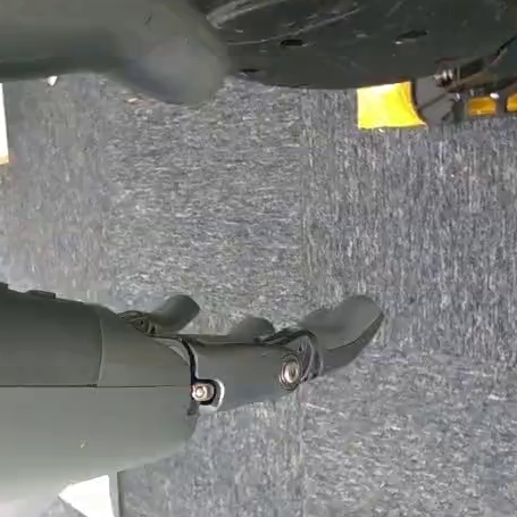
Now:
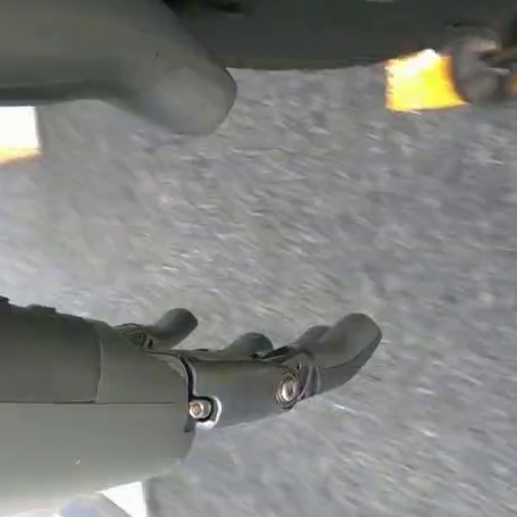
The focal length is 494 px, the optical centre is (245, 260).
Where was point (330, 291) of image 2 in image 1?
[301, 296]
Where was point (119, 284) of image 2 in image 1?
[92, 293]
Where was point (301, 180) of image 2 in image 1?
[275, 191]
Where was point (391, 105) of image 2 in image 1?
[359, 123]
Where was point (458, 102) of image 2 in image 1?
[418, 122]
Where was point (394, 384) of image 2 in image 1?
[363, 382]
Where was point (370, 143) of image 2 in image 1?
[341, 157]
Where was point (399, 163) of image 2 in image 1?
[366, 175]
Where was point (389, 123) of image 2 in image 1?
[357, 139]
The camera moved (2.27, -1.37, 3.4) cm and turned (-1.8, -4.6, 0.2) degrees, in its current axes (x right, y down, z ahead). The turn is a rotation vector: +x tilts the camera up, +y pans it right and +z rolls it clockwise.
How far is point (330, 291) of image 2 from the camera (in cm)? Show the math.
In image 1: (301, 296)
Lens distortion: small
With the camera's turn undone = (301, 296) rotated by (1.8, 4.6, -0.2) degrees = (342, 281)
Parallax in x = 342 - 330 = 12 px
Pixels from centre = 342 - 245 = 97 px
Depth = (focal length × move right - pixels from centre × move ahead) / parallax = (494 × 2.27 - 97 × 3.4) / 12 = (1121.38 - 329.8) / 12 = 791.58 / 12 = 66.0 cm
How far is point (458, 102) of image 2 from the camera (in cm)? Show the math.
In image 1: (418, 122)
Lens distortion: small
With the camera's turn undone = (418, 122) rotated by (1.8, 4.6, -0.2) degrees = (465, 100)
Parallax in x = 465 - 458 = 7 px, too small to triangulate
Depth by eye ≈ 50.8 cm
